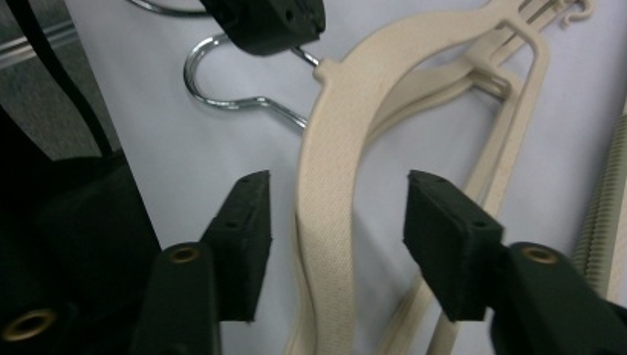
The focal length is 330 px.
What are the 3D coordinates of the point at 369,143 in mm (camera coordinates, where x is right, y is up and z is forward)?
(25, 16, 152)

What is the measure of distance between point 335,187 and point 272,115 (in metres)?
0.08

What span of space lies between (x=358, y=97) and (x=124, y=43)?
0.482ft

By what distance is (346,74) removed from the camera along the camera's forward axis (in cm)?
10.0

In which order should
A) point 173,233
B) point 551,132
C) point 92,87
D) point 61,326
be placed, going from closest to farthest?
point 61,326 < point 173,233 < point 551,132 < point 92,87

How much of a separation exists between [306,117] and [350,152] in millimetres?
68

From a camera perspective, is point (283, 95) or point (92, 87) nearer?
point (283, 95)

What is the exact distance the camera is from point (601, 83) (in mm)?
167

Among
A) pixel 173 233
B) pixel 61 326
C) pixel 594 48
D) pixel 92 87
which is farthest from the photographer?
pixel 92 87

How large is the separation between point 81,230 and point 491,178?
0.27 metres

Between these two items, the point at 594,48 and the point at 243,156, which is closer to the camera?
the point at 243,156

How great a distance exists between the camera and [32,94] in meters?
0.97

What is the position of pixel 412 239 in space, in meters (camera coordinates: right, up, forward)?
(0.028, -0.017, 0.094)

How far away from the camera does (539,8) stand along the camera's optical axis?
7.24 inches

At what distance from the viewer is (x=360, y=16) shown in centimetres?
18.4

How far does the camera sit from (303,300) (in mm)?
122

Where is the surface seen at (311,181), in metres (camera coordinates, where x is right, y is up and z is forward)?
(-0.001, -0.001, 0.092)

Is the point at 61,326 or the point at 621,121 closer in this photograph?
the point at 61,326

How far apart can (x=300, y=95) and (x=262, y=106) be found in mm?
19

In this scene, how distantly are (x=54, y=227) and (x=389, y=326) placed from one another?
246 millimetres

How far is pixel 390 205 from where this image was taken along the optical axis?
0.14m

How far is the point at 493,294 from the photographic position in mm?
70

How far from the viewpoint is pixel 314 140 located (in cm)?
9.4
